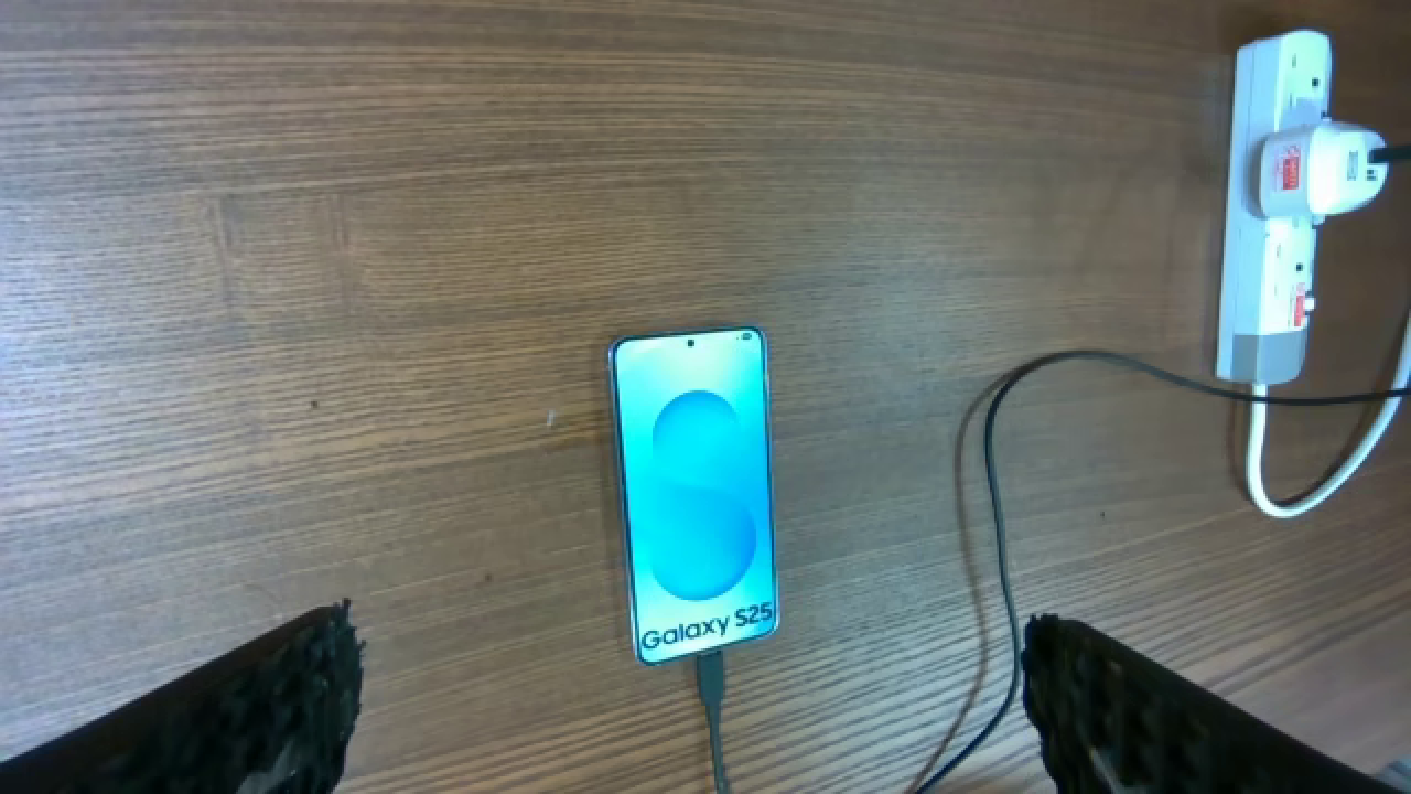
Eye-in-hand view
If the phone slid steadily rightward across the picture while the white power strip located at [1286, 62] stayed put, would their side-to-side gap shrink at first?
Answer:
yes
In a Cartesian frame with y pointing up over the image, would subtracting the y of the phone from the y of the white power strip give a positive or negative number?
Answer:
positive
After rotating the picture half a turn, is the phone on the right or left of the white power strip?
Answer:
right
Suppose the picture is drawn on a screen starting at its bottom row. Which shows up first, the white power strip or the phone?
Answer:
the phone
